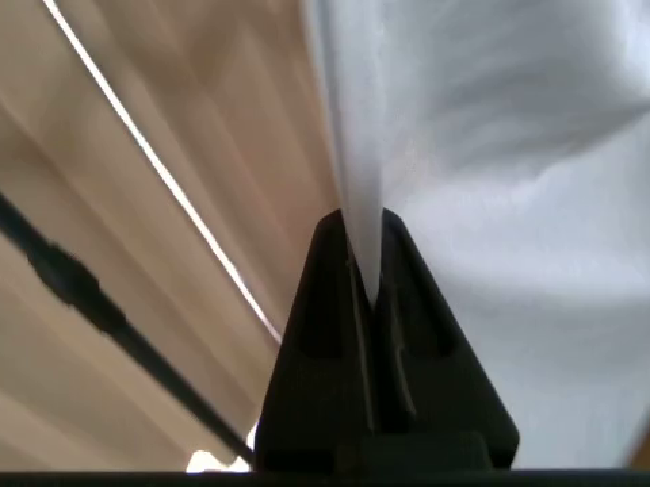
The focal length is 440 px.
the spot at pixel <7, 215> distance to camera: 320 millimetres
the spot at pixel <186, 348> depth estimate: 762 millimetres
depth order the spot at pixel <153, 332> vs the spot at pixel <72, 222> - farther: the spot at pixel <153, 332>
